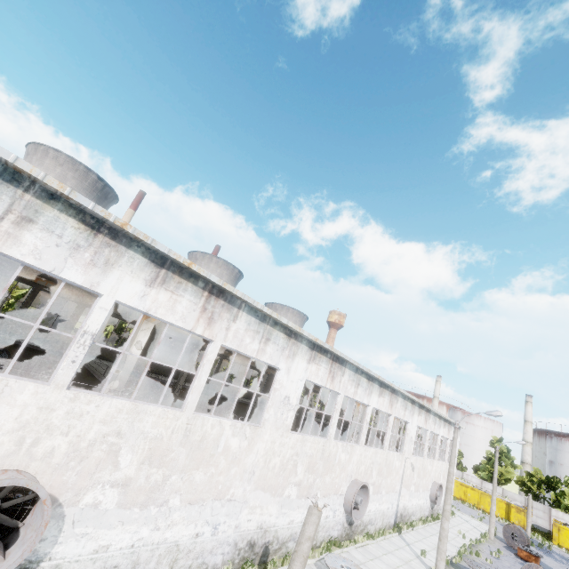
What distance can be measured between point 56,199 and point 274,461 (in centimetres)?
1305

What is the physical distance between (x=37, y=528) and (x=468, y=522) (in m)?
43.8

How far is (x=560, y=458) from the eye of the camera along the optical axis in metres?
65.5

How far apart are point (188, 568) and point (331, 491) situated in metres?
8.94

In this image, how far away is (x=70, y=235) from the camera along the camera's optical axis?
7.62 metres

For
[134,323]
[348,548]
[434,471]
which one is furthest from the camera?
[434,471]

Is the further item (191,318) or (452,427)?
(452,427)

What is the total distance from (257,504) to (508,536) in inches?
1342

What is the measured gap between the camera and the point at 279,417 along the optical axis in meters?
13.3

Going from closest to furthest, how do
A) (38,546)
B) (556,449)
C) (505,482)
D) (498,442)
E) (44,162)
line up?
(38,546)
(505,482)
(498,442)
(556,449)
(44,162)

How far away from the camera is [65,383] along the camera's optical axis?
298 inches

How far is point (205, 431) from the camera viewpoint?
10562 mm

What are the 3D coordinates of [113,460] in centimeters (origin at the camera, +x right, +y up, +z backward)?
(-504, -517, -838)

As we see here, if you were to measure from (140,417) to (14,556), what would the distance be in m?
3.56

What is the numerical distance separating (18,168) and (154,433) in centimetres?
821

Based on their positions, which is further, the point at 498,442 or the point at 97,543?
the point at 498,442

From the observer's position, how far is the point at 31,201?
7.05 metres

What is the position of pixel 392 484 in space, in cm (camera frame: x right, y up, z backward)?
(852, -1581, -2244)

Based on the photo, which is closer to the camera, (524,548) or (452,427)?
(524,548)

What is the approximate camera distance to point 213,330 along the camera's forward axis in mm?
10781

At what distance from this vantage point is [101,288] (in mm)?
8141

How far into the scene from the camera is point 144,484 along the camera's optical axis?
902 cm

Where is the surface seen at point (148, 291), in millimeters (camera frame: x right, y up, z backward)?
(-4323, -213, -9070)
